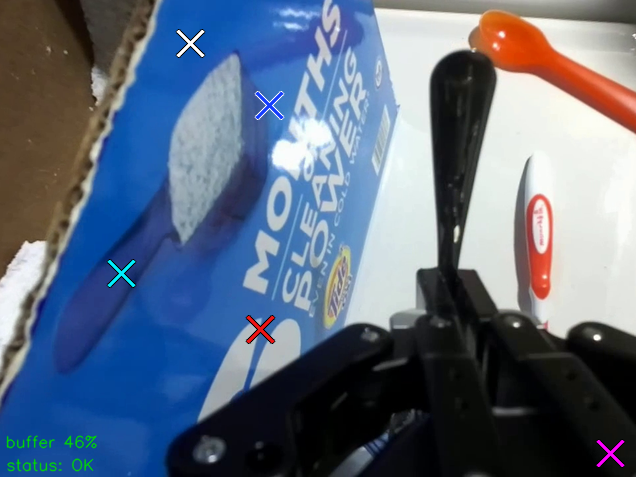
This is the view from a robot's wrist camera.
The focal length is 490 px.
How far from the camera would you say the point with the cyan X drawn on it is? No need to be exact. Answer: 11 cm
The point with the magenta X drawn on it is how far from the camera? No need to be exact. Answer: 7 cm
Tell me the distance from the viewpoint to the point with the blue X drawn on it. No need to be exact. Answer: 16 cm
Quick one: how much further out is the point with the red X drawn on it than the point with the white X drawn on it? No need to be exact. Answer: 7 cm
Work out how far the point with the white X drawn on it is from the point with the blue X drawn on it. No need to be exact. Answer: 5 cm
